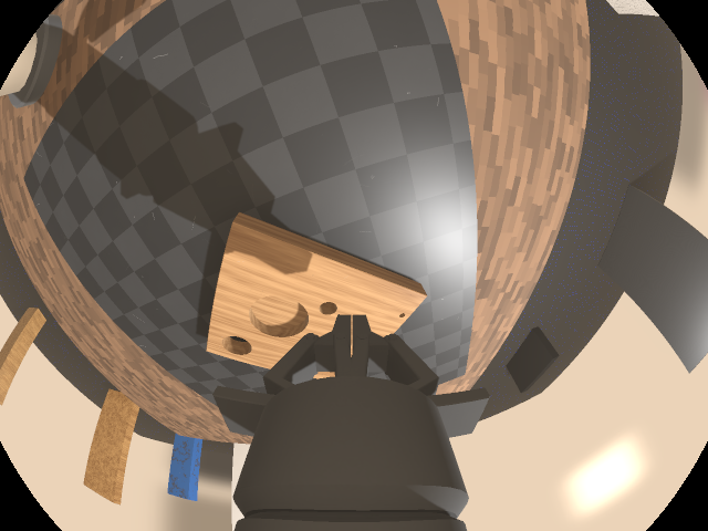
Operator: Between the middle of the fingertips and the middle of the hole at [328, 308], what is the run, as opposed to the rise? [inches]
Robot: 1.0
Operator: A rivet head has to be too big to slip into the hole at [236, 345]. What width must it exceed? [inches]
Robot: 1.2
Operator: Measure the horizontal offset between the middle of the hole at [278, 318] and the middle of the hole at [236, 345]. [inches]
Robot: 2.4
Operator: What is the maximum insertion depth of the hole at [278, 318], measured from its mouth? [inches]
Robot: 0.4
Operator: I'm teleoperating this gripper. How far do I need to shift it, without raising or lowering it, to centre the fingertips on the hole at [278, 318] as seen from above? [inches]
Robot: 2.5
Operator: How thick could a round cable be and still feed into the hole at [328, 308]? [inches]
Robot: 0.6
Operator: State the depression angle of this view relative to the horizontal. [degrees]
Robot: 54
